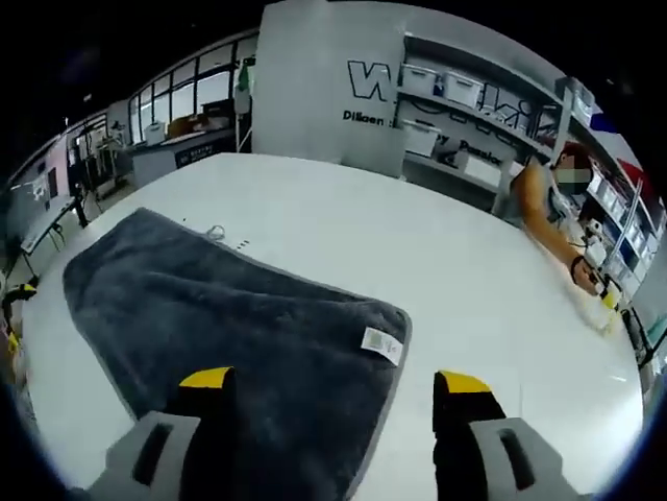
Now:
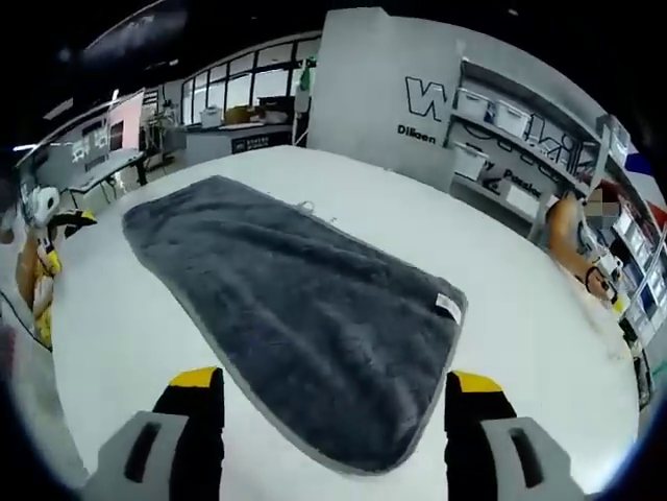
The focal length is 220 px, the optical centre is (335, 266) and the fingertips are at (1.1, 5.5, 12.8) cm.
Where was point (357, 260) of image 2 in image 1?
[255, 302]
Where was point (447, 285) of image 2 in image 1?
[381, 311]
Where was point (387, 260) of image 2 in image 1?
[297, 292]
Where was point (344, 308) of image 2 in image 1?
[240, 369]
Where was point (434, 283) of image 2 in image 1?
[361, 314]
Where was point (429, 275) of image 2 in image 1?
[358, 299]
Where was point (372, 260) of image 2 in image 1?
[274, 298]
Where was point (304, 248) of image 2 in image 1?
[201, 296]
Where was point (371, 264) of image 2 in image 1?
[273, 304]
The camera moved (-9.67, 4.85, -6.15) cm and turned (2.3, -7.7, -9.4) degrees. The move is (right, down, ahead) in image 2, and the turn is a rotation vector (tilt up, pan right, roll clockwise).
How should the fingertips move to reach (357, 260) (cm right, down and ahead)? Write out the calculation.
In image 1: (255, 302)
Lens distortion: small
With the camera's turn undone = (255, 302) rotated by (-2.3, 7.7, 9.4) degrees = (281, 299)
Disparity in x = 281 - 357 = -76 px
Pixels from centre = 281 - 335 = -54 px
Depth = (focal length · move right - pixels from centre · move ahead) / disparity = (220 · (-9.67) - (-54) · (-6.15)) / (-76) = (-2127.4 - 332.1) / (-76) = -2459.5 / (-76) = 32.4 cm
Right of the camera ≈ 3.4 cm
Down from the camera ≈ -0.9 cm
Offset = (right, down, depth) - fingertips = (3.4, -0.9, 32.4) - (1.1, 5.5, 12.8) = (2.3, -6.4, 19.6) cm
Between the fingers? no
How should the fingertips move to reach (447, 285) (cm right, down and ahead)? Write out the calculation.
In image 1: (381, 311)
Lens distortion: small
With the camera's turn undone = (381, 311) rotated by (-2.3, 7.7, 9.4) degrees = (404, 332)
Disparity in y = 332 - 285 = 47 px
Pixels from centre = 332 - 266 = 66 px
Depth = (focal length · move down - pixels from centre · move ahead) / disparity = (220 · 4.85 - 66 · (-6.15)) / 47 = (1067 - (-405.9)) / 47 = 1472.9 / 47 = 31.3 cm
Right of the camera ≈ 17.7 cm
Down from the camera ≈ 3.0 cm
Offset = (right, down, depth) - fingertips = (17.7, 3.0, 31.3) - (1.1, 5.5, 12.8) = (16.6, -2.5, 18.5) cm
Between the fingers? no
